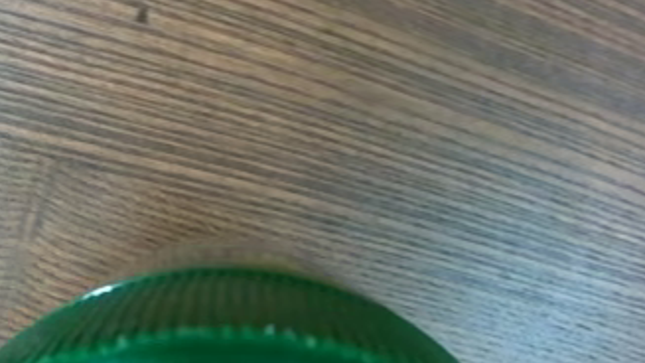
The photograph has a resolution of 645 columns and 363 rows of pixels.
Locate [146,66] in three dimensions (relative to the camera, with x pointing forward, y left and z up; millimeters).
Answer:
(139, 39, 25)

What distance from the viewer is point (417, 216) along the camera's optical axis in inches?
6.50

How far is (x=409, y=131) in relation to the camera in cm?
16.1

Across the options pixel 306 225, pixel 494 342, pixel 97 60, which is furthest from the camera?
pixel 494 342

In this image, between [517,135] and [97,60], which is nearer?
[97,60]

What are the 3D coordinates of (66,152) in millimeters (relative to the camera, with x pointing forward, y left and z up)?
(136, 57, 6)

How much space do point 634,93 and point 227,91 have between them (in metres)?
0.106

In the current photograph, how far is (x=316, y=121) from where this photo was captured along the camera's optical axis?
0.502ft

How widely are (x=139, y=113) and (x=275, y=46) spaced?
34mm

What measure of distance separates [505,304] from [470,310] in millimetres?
10

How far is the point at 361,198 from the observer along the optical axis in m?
0.160

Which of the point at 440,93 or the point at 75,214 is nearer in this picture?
the point at 75,214

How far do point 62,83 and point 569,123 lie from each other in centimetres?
12.5

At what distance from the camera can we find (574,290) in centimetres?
18.3

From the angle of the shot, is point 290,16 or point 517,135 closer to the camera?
point 290,16

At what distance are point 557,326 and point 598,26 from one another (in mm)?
79

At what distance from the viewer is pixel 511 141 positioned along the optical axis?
0.170 metres

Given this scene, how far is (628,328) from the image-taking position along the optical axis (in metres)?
0.191

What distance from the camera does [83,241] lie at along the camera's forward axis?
0.140m

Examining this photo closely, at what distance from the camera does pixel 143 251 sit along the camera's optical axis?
144 mm

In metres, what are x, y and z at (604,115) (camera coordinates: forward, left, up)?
(0.177, -0.071, 0.017)

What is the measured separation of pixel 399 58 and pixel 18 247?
0.323ft

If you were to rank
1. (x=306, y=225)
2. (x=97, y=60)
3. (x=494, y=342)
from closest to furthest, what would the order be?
1. (x=97, y=60)
2. (x=306, y=225)
3. (x=494, y=342)
